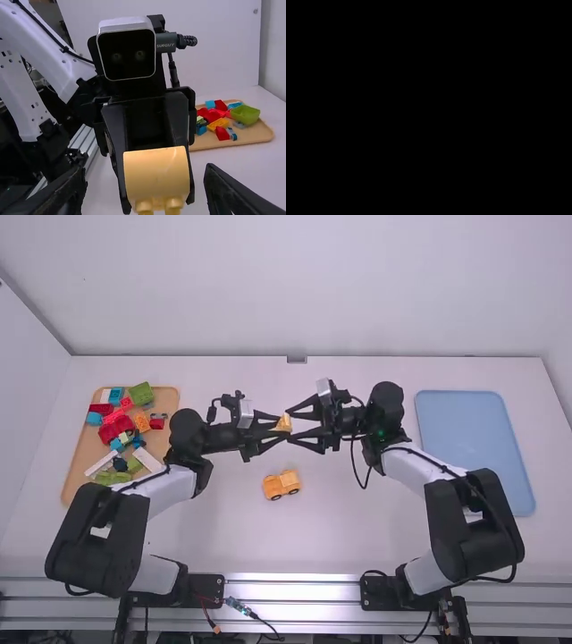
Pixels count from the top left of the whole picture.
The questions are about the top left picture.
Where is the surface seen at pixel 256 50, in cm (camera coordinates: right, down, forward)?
(47.8, -25.0, 73.3)

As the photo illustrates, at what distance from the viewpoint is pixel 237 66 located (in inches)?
30.21

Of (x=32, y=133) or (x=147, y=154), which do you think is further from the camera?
(x=32, y=133)

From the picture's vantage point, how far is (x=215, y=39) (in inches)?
28.61

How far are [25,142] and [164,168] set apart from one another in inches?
15.07

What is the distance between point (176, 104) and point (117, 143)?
2.38 inches

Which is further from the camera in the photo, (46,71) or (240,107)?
(240,107)

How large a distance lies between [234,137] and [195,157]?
0.419 ft

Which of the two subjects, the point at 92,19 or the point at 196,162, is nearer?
the point at 196,162

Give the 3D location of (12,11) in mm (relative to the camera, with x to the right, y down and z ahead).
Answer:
(-188, -140, 250)

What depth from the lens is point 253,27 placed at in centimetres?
69.5

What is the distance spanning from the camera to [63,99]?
0.271 metres

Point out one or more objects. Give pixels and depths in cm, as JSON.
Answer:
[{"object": "yellow block", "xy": [156, 172], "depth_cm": 9.0}]

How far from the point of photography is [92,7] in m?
0.709

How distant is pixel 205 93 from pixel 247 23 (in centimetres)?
32.5

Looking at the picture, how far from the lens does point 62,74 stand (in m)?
0.259

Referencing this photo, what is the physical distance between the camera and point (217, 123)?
1.842ft

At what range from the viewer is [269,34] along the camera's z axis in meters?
0.678
